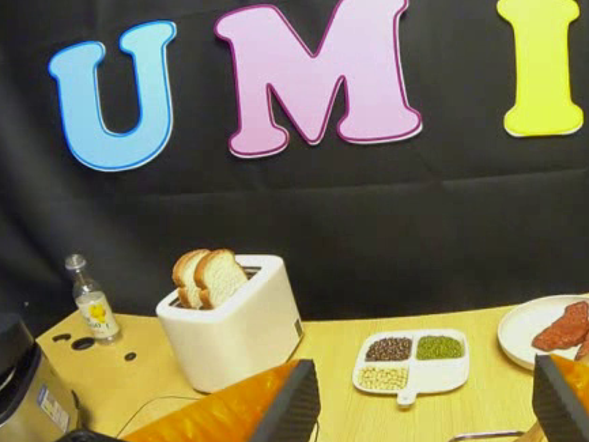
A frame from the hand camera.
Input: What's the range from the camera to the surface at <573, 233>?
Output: Roughly 71 cm.
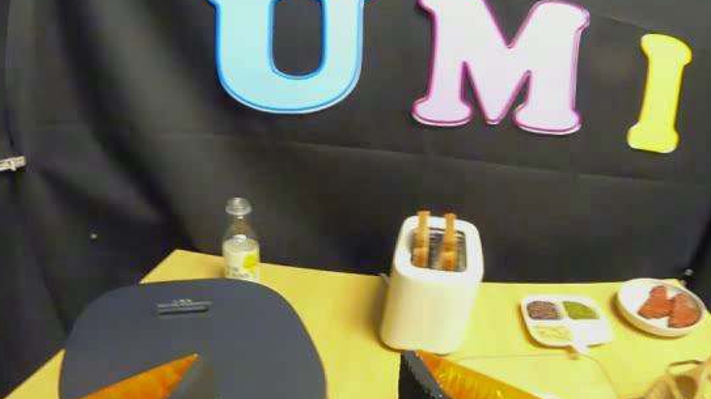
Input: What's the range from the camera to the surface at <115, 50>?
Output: Roughly 71 cm.
